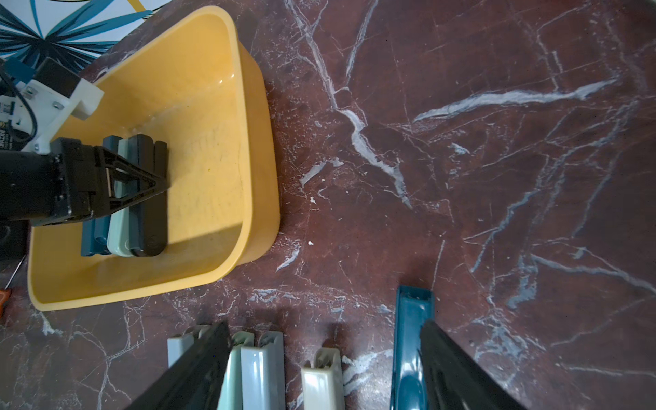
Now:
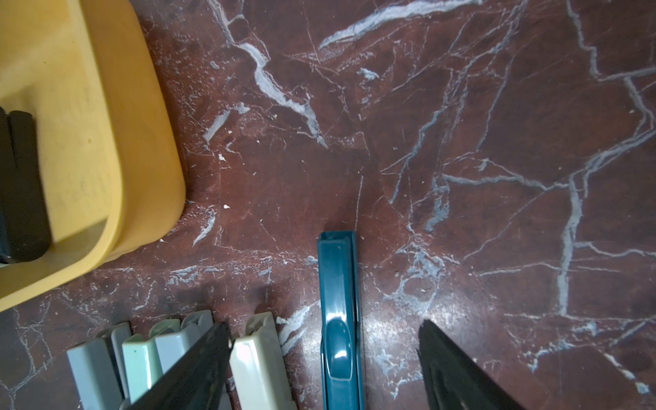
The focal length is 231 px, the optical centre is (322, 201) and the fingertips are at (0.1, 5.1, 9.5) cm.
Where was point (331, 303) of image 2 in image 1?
[409, 360]
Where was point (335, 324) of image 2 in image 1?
[410, 382]
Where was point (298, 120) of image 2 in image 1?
[386, 180]
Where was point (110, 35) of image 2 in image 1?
[253, 102]
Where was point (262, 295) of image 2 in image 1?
[332, 330]
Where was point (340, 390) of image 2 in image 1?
out of view
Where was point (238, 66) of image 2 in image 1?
[338, 127]
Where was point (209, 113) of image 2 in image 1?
[307, 162]
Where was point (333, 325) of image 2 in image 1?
[408, 382]
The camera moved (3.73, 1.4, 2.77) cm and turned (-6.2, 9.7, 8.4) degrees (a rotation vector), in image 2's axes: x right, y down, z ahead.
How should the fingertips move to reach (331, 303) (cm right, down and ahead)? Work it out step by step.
Match in image 1: (409, 360)
Lens distortion: small
Corrected for the turn = (409, 360) rotated by (6.2, -9.7, -8.4) degrees = (381, 309)
Shift in x = 381 - 331 = 50 px
Pixels from centre = 381 - 322 = 59 px
Depth = (focal length · move right - pixels from centre · move ahead) / shift = (231 · 3.73 - 59 · 2.77) / 50 = (861.63 - 163.43) / 50 = 698.2 / 50 = 14.0 cm
Right of the camera ≈ 0.6 cm
Down from the camera ≈ 5.8 cm
Offset = (right, down, depth) - fingertips = (0.6, 5.8, 14.0) - (0.1, 5.1, 9.5) = (0.5, 0.7, 4.5) cm
If I closed now, would that point be between the fingertips? no
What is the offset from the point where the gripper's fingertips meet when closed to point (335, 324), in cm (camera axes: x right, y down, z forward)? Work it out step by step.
Match in image 1: (410, 382)
Lens distortion: small
Corrected for the turn = (410, 382) rotated by (6.2, -9.7, -8.4) degrees = (384, 327)
Shift in x = 384 - 335 = 49 px
Pixels from centre = 384 - 322 = 62 px
Depth = (focal length · move right - pixels from centre · move ahead) / shift = (231 · 3.73 - 62 · 2.77) / 49 = (861.63 - 171.74) / 49 = 689.89 / 49 = 14.1 cm
Right of the camera ≈ 0.8 cm
Down from the camera ≈ 7.0 cm
Offset = (right, down, depth) - fingertips = (0.8, 7.0, 14.1) - (0.1, 5.1, 9.5) = (0.7, 1.9, 4.6) cm
If I closed now, would that point be between the fingertips? no
